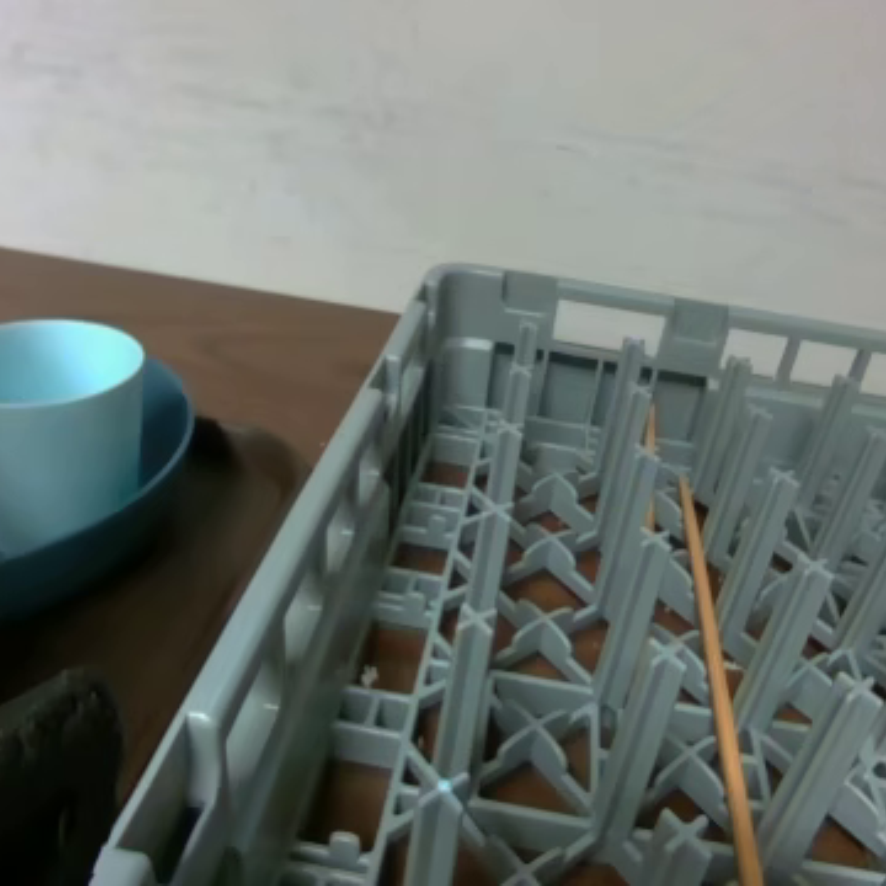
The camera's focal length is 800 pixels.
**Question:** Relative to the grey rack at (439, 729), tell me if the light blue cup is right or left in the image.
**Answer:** Left.

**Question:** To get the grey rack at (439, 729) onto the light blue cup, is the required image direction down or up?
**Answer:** Up.

